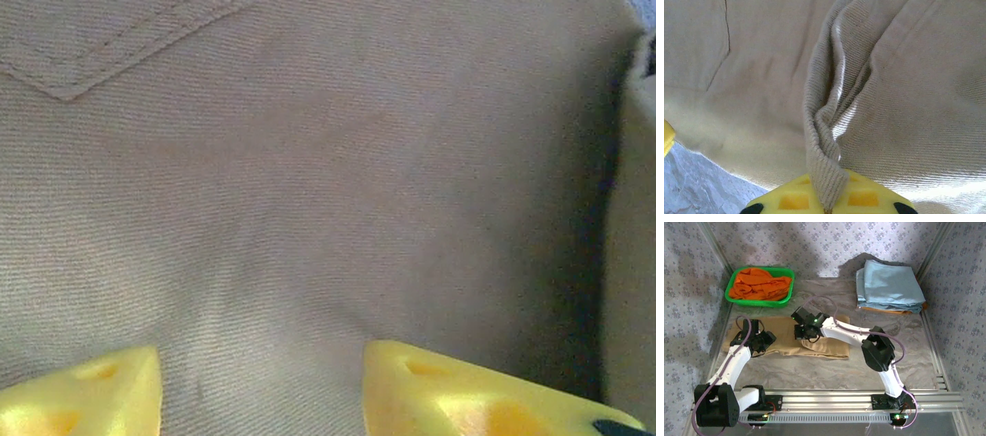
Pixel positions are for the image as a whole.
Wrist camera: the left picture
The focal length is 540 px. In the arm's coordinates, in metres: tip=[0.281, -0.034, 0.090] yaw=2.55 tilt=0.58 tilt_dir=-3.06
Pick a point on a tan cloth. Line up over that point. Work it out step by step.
Tan cloth: at (257, 113)
Spot straight below the gripper: (156, 279)
Error right in the image ≈ 0.033 m
Error up in the image ≈ 0.045 m
Image right, in the arm's axes = (cos(yaw), sin(yaw)) = (cos(2.55), sin(2.55)) = (-0.830, 0.558)
Image up, in the arm's axes = (-sin(yaw), cos(yaw)) = (-0.558, -0.830)
Move = error right * image right + error up * image up = 0.033 * (-0.830, 0.558) + 0.045 * (-0.558, -0.830) = (-0.053, -0.019) m
New position = tip + move = (0.281, -0.034) + (-0.053, -0.019) = (0.228, -0.053) m
Distance to move = sqrt((-0.053)^2 + (-0.019)^2) = 0.056 m
Lined up to begin with (within 0.02 m)? 0.056 >= 0.02, so no
